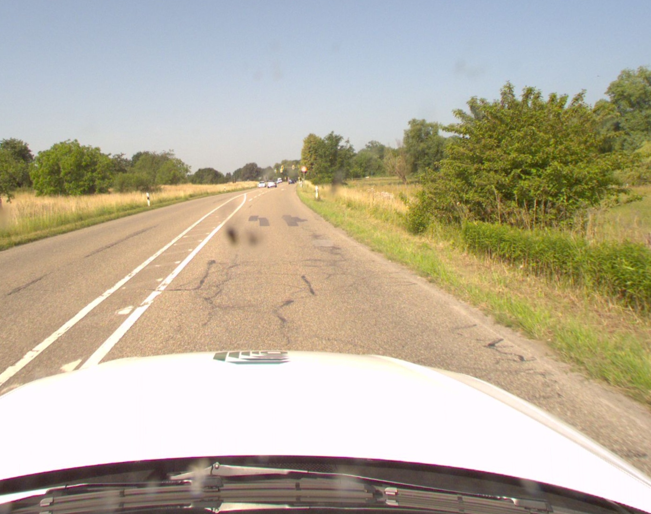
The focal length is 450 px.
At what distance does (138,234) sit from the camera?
504 inches

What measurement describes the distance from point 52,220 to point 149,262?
12.0 meters

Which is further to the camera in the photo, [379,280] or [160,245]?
[160,245]

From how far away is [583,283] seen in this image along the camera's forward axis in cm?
718

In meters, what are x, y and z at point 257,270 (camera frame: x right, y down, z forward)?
(-1.18, 0.23, 7.73)

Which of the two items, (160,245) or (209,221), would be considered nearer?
(160,245)

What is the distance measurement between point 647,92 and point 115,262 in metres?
97.7

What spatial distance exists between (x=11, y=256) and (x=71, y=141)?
49.5m

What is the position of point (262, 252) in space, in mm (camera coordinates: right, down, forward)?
(-1371, -95, 9687)

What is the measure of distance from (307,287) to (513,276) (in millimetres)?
3440

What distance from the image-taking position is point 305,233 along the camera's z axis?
1325cm

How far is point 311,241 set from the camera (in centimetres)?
1164

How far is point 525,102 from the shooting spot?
10.7 meters

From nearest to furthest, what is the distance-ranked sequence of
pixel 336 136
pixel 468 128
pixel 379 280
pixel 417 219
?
1. pixel 379 280
2. pixel 468 128
3. pixel 417 219
4. pixel 336 136

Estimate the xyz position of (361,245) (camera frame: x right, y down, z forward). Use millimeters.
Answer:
(751, -287, 11002)

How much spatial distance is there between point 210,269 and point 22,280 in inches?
119

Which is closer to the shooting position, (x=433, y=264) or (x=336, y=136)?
(x=433, y=264)

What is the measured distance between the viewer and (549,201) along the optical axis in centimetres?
884

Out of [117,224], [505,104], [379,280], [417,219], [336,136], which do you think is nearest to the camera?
[379,280]

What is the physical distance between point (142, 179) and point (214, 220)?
6039 cm

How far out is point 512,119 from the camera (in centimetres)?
1107

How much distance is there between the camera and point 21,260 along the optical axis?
860 cm

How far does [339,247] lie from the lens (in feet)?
34.9
